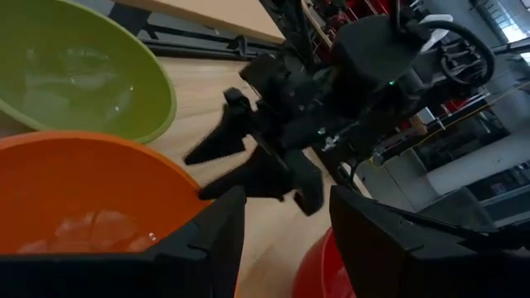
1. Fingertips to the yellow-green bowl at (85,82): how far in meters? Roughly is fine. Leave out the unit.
0.34
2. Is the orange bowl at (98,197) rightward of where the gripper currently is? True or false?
False
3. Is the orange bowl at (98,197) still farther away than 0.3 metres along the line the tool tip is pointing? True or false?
False
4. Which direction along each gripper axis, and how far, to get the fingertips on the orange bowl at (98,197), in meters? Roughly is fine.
left 0.17, down 0.07, forward 0.13
